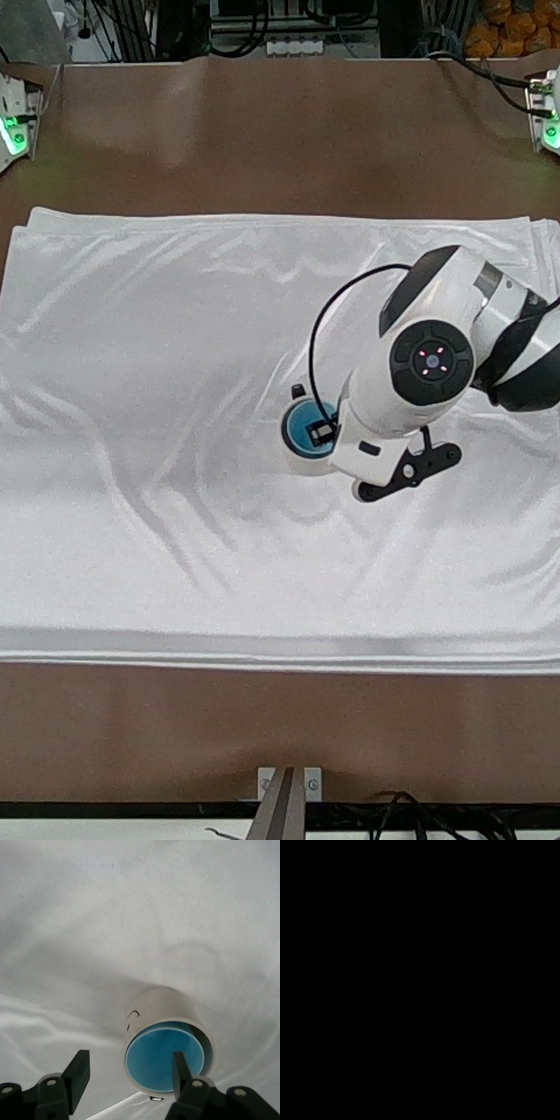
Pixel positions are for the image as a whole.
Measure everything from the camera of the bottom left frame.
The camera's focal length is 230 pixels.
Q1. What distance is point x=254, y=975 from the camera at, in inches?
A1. 10.7 in

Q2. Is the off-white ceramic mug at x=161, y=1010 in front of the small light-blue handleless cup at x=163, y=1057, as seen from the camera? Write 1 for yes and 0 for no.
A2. 1

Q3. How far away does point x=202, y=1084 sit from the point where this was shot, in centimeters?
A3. 11.1 cm

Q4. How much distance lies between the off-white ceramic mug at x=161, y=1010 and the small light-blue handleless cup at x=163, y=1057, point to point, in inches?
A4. 2.9 in

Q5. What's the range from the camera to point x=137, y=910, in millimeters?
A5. 243 mm

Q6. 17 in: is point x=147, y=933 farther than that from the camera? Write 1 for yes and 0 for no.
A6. 0

